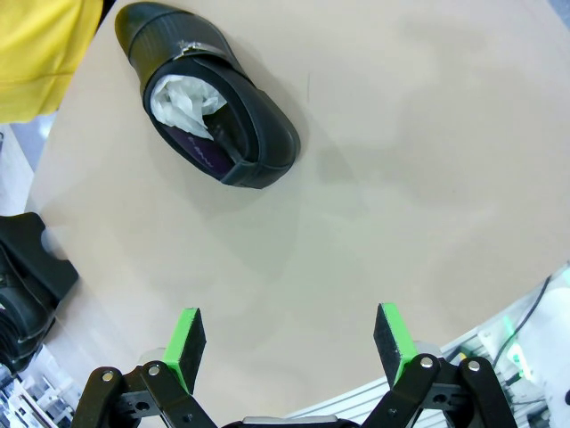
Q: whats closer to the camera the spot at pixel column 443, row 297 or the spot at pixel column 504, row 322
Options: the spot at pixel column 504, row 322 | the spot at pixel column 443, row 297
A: the spot at pixel column 443, row 297
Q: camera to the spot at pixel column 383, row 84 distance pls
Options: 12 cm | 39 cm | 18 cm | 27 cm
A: 27 cm
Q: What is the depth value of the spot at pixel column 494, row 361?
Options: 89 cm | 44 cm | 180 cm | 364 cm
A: 44 cm
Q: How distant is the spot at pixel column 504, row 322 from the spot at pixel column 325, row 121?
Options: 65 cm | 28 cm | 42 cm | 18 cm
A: 42 cm
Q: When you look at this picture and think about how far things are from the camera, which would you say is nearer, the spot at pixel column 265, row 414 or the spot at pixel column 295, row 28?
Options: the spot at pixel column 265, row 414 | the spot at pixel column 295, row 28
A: the spot at pixel column 295, row 28
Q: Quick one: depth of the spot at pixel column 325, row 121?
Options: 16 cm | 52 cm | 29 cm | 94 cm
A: 29 cm
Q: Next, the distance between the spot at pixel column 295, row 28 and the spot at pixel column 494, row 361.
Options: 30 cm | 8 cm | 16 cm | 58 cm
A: 58 cm
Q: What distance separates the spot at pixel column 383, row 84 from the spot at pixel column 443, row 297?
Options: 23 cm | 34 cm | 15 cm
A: 23 cm
